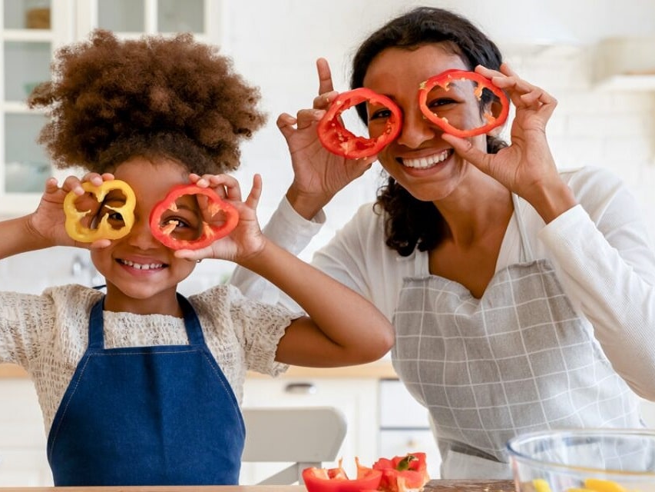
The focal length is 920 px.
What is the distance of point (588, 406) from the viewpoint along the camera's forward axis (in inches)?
61.2

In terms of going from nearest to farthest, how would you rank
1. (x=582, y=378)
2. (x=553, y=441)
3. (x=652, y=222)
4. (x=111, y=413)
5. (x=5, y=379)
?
1. (x=553, y=441)
2. (x=111, y=413)
3. (x=582, y=378)
4. (x=5, y=379)
5. (x=652, y=222)

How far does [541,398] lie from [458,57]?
583 millimetres

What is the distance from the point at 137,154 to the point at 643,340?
780 millimetres

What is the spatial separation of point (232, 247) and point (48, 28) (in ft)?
6.33

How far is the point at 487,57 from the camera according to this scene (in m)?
1.56

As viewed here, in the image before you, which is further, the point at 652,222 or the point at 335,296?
the point at 652,222

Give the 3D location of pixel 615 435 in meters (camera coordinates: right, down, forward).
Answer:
(0.29, 0.19, 0.93)

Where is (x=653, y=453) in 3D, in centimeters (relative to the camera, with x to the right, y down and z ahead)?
(33, 21, 93)

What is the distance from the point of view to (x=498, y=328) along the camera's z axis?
60.9 inches

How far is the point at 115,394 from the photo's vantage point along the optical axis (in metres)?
1.30

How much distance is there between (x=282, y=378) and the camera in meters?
2.67

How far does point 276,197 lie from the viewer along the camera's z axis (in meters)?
3.28

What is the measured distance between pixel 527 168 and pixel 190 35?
0.57 metres

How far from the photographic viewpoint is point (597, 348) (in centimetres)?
154

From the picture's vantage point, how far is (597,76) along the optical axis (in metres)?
3.36

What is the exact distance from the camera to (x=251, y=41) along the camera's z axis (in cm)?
332

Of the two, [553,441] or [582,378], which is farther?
[582,378]

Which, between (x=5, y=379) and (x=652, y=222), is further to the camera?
(x=652, y=222)

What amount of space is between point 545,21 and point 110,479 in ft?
8.67

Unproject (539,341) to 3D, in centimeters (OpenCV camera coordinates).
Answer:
(35, 16, 153)

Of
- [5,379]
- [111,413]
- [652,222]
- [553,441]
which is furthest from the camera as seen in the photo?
[652,222]

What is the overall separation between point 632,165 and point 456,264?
1953mm
